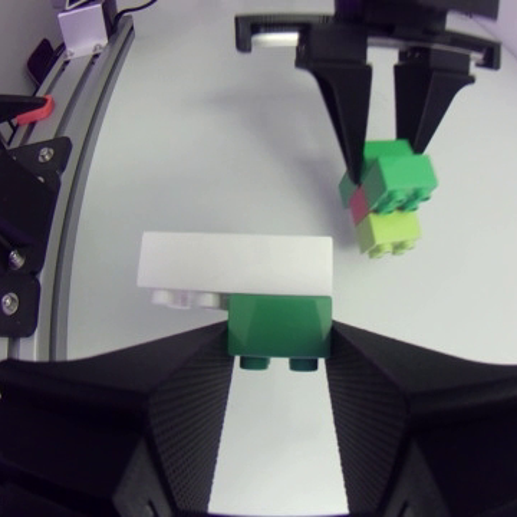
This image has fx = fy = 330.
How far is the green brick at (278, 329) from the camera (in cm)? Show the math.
Physical size ≈ 1.9 cm
Edges: (278, 356), (280, 296)
Apparent size = √((280 - 278)² + (356 - 296)²) = 60 px
Distance from the camera = focal length × physical size / apparent size = 330 × 1.9 / 60 = 10.4 cm
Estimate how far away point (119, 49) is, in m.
0.317
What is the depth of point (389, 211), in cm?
17.6
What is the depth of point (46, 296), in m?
0.163
